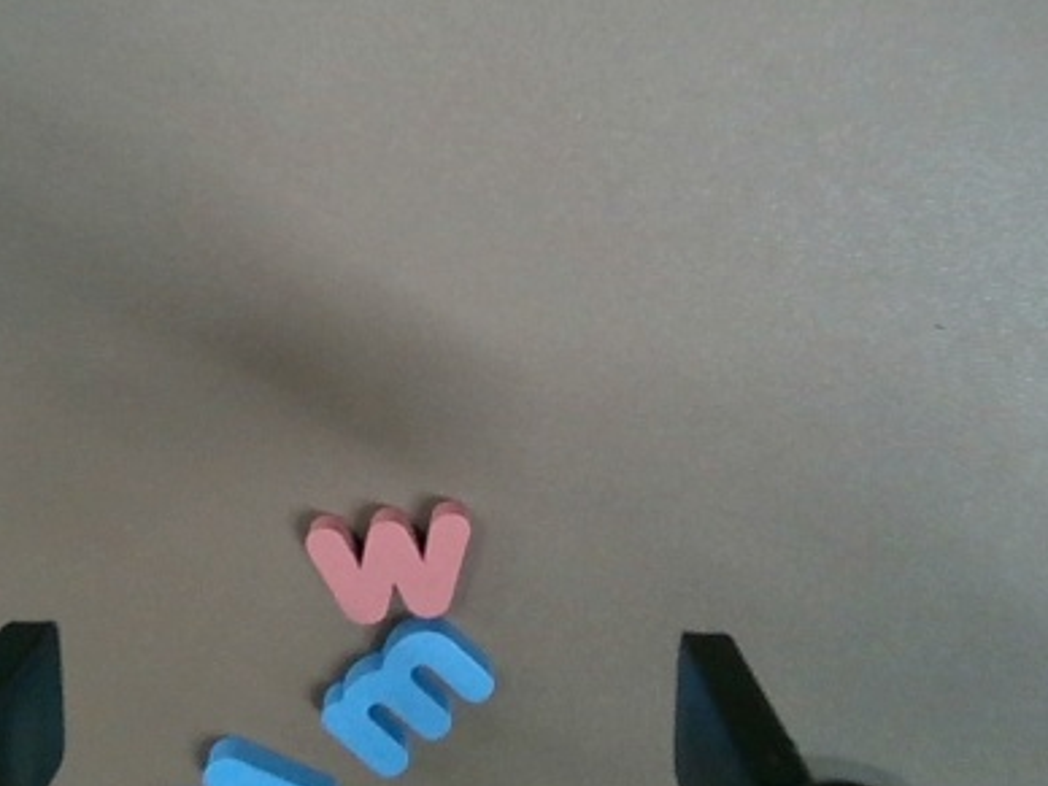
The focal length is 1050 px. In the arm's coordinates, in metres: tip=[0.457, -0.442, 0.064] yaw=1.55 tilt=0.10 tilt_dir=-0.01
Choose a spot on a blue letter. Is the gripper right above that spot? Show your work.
Blue letter: pixel (384, 682)
Going straight down, the gripper lands at: (390, 515)
Offset right in the picture ≈ -0.002 m
Offset up in the picture ≈ -0.040 m
Picture right, in the arm's axes = (cos(yaw), sin(yaw)) = (cos(1.55), sin(1.55)) = (0.021, 1.000)
Picture up, in the arm's axes = (-sin(yaw), cos(yaw)) = (-1.000, 0.021)
Move = offset right · picture right + offset up · picture up = -0.002 · (0.021, 1.000) + (-0.040) · (-1.000, 0.021) = (0.040, -0.003) m
Target = tip + move = (0.457, -0.442) + (0.040, -0.003) = (0.497, -0.445) m
Length of the move = √(0.040² + (-0.003)²) = 0.040 m
Lined up (within 0.02 m)? 0.040 ≥ 0.02, so no
